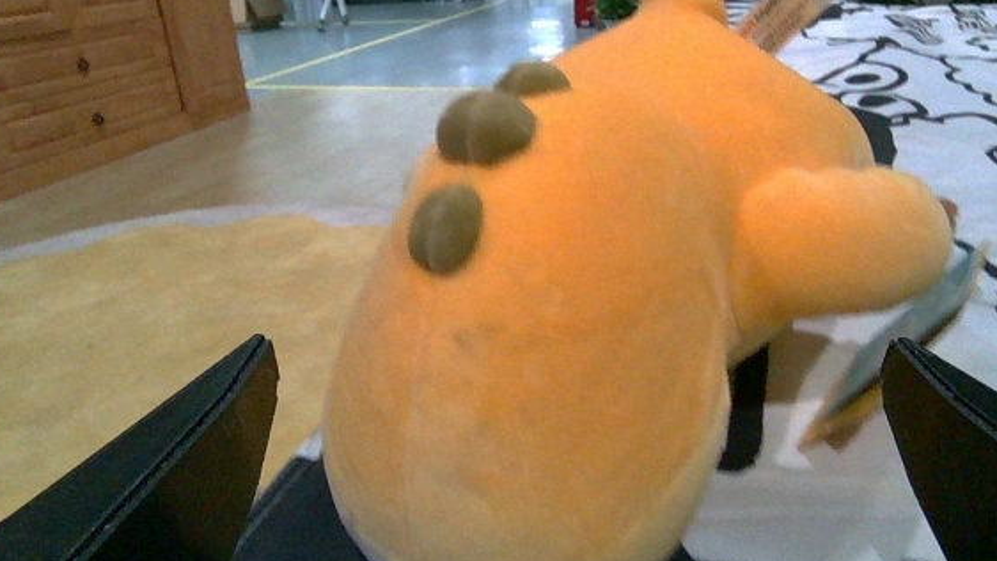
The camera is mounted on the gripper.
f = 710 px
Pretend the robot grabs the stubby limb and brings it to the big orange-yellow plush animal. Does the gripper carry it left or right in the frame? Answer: Left
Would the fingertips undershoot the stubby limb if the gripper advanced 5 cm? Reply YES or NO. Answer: YES
